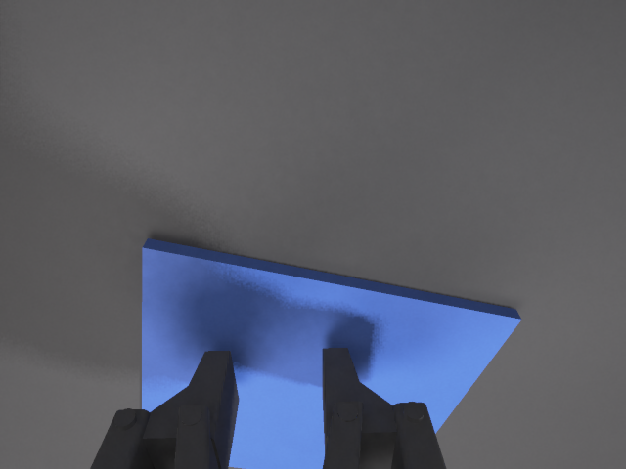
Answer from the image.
Of the spot at pixel (100, 173) and the tile near (291, 338), the camera is farther from the tile near (291, 338).
Of the spot at pixel (94, 373) and the spot at pixel (194, 212), the camera is farther from the spot at pixel (94, 373).
From the lens, the spot at pixel (152, 228) is about 99 millimetres away.
The spot at pixel (346, 245) sits 101 millimetres from the camera.
The distance between the lens and the spot at pixel (206, 177) is 91 millimetres.
Measured from the camera, the spot at pixel (45, 180) is 92 millimetres away.
